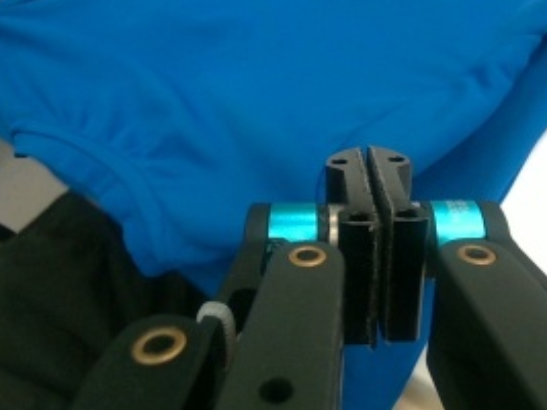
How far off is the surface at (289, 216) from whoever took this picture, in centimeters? 9 cm
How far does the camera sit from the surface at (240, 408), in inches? 2 in
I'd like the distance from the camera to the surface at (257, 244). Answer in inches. 3 in
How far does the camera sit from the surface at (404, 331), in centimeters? 9 cm
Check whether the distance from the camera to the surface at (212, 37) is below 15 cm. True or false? False
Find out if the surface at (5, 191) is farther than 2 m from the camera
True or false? False
